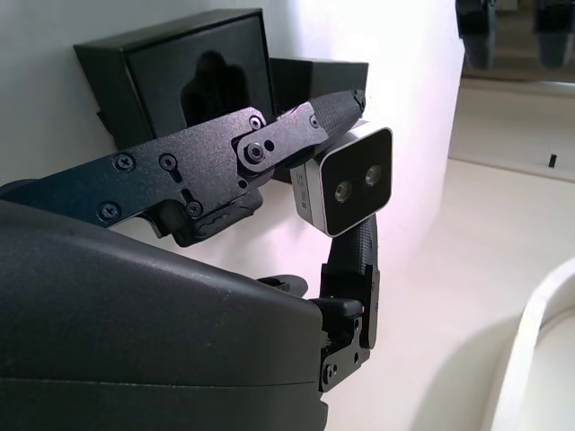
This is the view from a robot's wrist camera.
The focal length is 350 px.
> What's the extra depth of the point at [355, 52] beyond the point at [71, 156]?
around 193mm
> the camera and the point at [135, 121] less than 70mm apart?
no
> Calculate the distance from the point at [483, 238] to the point at [355, 52].
around 1007mm
> How far is the point at [433, 259] away from the point at [135, 121]?
around 1061mm
> Can you tell how far the point at [433, 259] is from the camera?
around 1080mm
> Quick one: depth of the point at [483, 238]?
around 1162mm
> Estimate depth: the point at [128, 56].
around 141mm
> From where this photo was taken, how far away is the point at [59, 105]?
around 161mm
